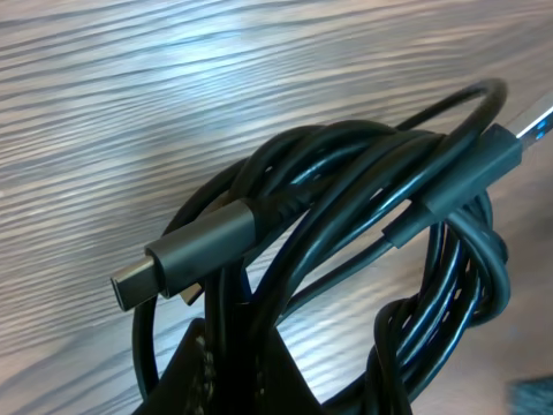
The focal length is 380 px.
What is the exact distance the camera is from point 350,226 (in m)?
0.09

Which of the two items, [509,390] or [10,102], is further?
[509,390]

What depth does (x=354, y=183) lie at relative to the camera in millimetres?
88

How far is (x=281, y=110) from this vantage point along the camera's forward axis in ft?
0.63

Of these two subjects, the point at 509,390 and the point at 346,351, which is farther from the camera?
the point at 509,390

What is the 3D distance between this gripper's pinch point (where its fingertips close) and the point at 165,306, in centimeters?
11.4

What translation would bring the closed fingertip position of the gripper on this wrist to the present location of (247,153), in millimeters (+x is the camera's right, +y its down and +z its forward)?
(-6, -61, 97)

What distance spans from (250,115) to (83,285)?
121 millimetres

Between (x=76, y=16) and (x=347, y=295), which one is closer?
(x=76, y=16)

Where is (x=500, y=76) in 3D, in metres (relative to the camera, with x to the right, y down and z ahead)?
(0.125, -0.073, 0.220)

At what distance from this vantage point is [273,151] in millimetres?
103

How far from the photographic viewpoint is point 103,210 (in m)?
0.18

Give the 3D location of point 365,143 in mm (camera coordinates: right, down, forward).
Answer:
(23, -17, 102)

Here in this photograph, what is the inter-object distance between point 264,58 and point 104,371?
0.605 ft

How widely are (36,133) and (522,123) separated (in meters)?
0.18

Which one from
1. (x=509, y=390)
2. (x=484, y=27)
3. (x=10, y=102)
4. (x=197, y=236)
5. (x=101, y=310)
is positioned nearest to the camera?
(x=197, y=236)

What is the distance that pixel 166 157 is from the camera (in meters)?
0.18

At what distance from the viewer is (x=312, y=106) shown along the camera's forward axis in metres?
0.20

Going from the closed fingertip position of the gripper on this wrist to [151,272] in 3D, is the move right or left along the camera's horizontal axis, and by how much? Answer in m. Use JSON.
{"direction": "left", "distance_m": 0.018}

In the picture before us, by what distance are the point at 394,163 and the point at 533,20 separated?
197 mm

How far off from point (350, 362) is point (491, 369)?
101mm

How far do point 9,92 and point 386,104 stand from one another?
18.6cm

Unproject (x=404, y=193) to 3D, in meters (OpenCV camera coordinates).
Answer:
(0.029, -0.003, 0.089)

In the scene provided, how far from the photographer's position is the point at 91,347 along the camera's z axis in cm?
18.9

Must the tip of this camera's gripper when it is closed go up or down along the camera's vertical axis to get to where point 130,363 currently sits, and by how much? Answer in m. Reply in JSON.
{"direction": "down", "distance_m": 0.051}

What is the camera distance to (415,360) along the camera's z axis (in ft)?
0.44

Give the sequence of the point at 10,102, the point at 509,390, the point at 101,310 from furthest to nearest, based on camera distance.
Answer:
the point at 509,390 → the point at 101,310 → the point at 10,102
